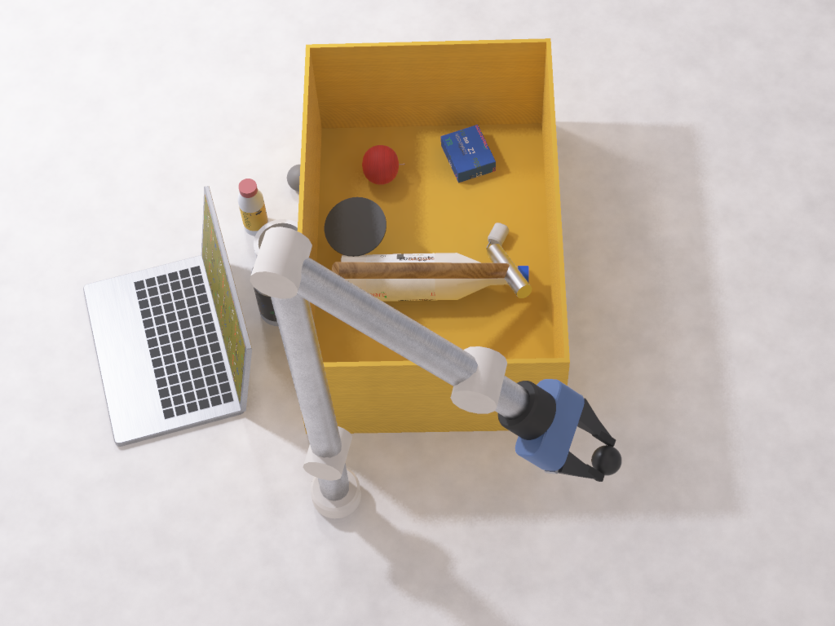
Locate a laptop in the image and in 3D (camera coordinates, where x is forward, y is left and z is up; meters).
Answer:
(172, 341), at (2.493, 0.395, -0.047)

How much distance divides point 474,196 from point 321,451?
64.5 cm

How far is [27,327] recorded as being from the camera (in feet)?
8.304

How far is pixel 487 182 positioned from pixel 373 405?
513mm

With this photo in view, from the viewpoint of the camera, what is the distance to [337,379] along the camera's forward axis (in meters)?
2.257

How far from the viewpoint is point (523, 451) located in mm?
1938

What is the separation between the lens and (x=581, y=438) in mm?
2395

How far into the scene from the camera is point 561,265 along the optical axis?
229.7 centimetres

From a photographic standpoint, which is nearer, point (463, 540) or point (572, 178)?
point (463, 540)

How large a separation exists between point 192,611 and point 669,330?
0.868m

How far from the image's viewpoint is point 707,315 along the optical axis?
249.8 centimetres

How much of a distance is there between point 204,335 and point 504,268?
0.496 meters

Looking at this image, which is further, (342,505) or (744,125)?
(744,125)

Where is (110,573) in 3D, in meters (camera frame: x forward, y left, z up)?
(2.310, 0.459, -0.389)

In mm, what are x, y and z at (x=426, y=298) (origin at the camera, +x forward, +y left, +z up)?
(2491, -15, 23)

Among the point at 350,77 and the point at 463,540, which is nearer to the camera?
the point at 463,540

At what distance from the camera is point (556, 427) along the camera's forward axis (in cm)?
193.7

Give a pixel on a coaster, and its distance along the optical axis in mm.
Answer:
[355, 227], 2505 mm

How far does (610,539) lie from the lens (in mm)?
2309
